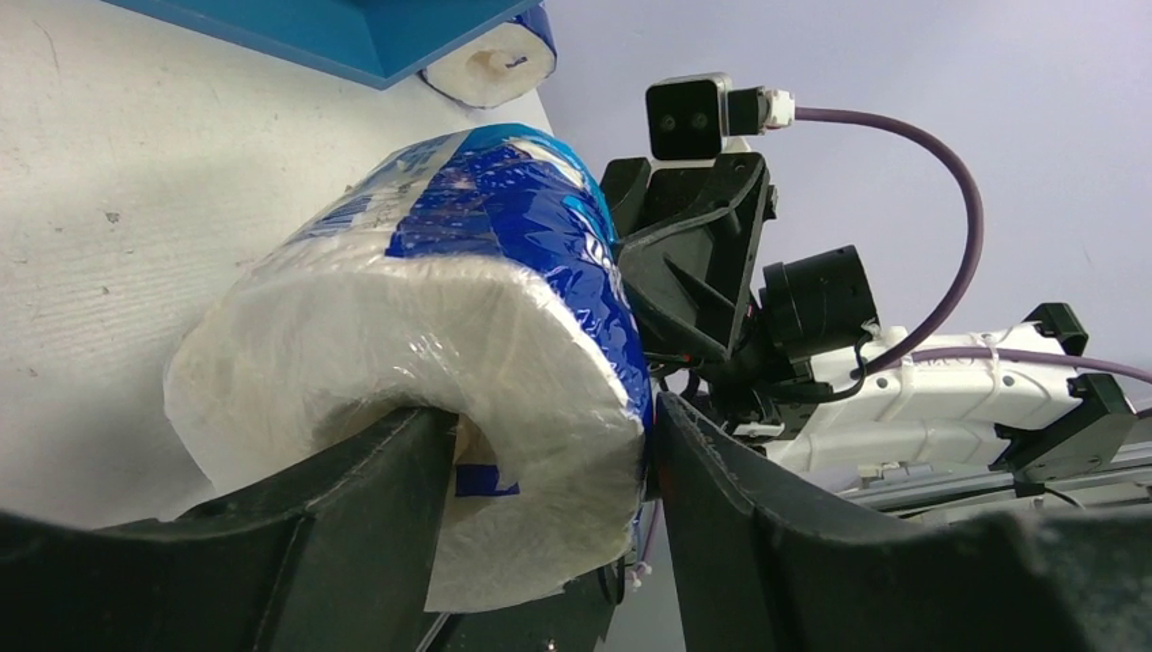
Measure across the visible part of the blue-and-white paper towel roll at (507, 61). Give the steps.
Real size ~ 10.1 cm
Edges: (448, 95), (552, 36)
Size in pixels = sqrt((552 - 448)**2 + (95 - 36)**2) = 120 px
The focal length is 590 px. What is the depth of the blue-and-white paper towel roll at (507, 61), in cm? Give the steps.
Depth = focal length * real size / size in pixels = 590 * 10.1 / 120 = 49.7 cm
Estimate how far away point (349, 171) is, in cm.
36.6
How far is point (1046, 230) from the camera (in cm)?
68.9
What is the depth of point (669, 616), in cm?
62.2
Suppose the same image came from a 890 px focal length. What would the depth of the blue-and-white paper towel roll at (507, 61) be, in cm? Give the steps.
Depth = focal length * real size / size in pixels = 890 * 10.1 / 120 = 74.9 cm
